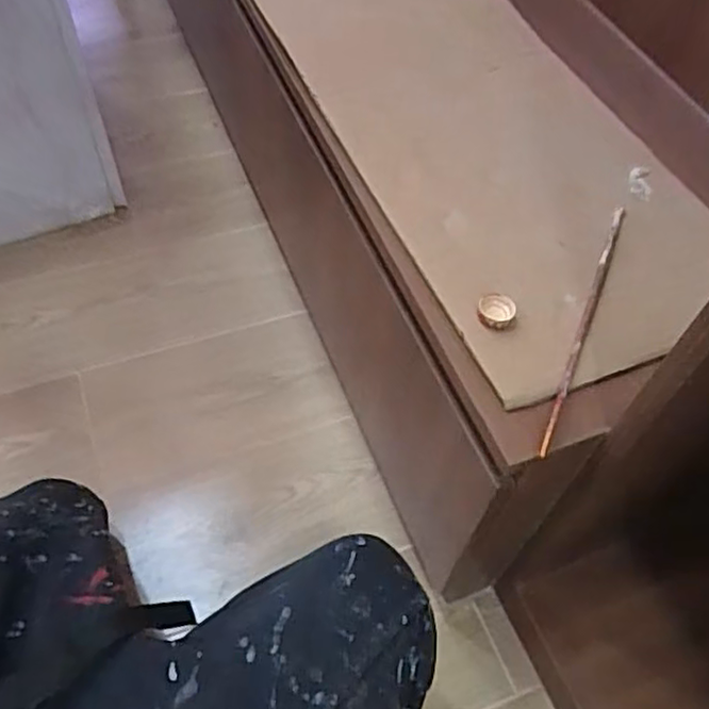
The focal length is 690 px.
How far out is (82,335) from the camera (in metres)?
1.037

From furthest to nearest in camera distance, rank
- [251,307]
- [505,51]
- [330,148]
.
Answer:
[251,307], [505,51], [330,148]

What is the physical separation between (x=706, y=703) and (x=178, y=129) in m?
1.209

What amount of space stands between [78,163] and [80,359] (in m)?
0.305

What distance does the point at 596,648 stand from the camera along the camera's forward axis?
75.7 cm

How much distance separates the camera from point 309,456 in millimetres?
940

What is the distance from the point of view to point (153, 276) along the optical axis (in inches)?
43.90

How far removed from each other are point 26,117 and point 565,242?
78.7cm

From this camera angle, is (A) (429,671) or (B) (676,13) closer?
(A) (429,671)

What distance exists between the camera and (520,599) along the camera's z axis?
2.568 ft

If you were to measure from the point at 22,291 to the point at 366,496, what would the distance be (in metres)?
0.612

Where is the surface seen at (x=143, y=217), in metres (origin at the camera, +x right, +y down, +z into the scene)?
(-0.369, -0.239, 1.209)

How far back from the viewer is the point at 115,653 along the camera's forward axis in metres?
0.526

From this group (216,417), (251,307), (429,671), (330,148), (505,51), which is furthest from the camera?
(251,307)

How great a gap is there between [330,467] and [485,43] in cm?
57.5

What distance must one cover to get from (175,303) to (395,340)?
0.387 meters

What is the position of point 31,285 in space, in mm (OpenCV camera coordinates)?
(-504, -107, 1079)

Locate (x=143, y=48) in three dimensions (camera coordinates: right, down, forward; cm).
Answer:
(-47.5, -68.9, 155.7)

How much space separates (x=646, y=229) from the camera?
675 mm

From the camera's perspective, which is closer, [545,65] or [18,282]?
[545,65]

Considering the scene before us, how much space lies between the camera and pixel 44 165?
3.403 ft

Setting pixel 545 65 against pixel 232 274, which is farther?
pixel 232 274

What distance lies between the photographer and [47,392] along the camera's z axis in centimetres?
97.9
